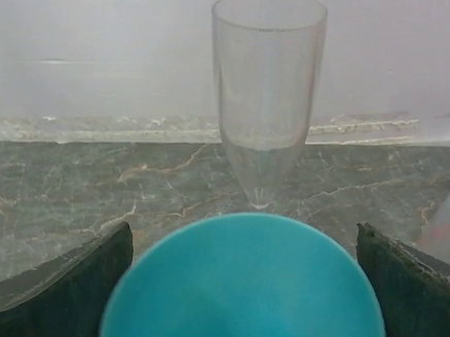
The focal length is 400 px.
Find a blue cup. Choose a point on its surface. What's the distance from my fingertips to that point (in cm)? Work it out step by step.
Where the fingertips would meet: at (242, 234), depth ≈ 14.9 cm
Blue cup: at (241, 327), depth ≈ 13.6 cm
Ahead = object depth - fingertip depth = 13.6 - 14.9 = -1.3 cm
Right of the fingertips ≈ 0.0 cm
Down from the fingertips ≈ 3.0 cm
Distance = √(ahead² + right² + down²) = √((-1.3)² + 0.0² + 3.0²) = 3.3 cm
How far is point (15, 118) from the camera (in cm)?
43.5
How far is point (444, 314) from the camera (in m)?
0.083
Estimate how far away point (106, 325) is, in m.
0.113
